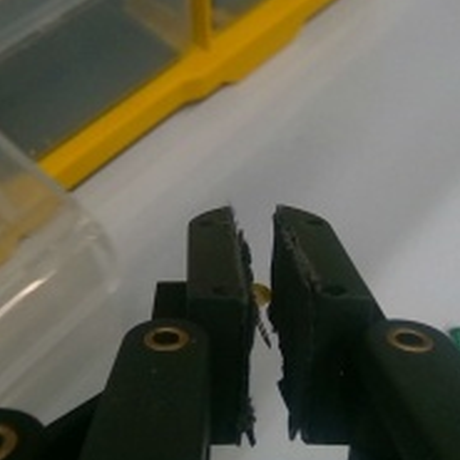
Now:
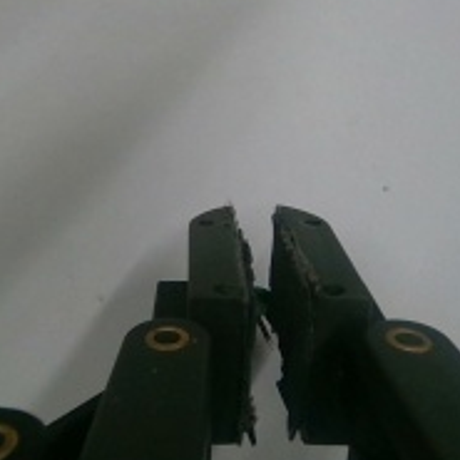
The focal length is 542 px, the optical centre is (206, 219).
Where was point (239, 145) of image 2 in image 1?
[452, 259]
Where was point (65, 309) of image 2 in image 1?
hidden
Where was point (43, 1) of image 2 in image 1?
[326, 156]
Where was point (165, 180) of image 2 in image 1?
[408, 275]
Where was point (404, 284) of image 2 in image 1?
out of view
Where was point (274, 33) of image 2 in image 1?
out of view
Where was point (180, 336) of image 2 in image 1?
on the gripper
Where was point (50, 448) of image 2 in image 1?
on the gripper
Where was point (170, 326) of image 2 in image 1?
on the gripper
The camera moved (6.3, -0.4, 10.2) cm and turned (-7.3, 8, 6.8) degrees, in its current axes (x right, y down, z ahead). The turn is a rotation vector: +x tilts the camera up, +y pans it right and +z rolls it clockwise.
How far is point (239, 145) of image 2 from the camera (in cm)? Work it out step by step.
Same point in image 1: (452, 259)
Lens distortion: small
Without the rotation = (452, 259) rotated by (7.3, -8, -6.8) degrees = (365, 166)
Disparity in x = 365 - 239 = 126 px
Pixels from centre = 365 - 206 = 159 px
Depth = (focal length * move right - pixels from centre * move ahead) / disparity = (542 * 6.3 - 159 * 10.2) / 126 = (3414.6 - 1621.8) / 126 = 1792.8 / 126 = 14.2 cm
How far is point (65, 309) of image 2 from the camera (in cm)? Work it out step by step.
Same point in image 1: hidden, so can't triangulate
Depth: about 11.9 cm
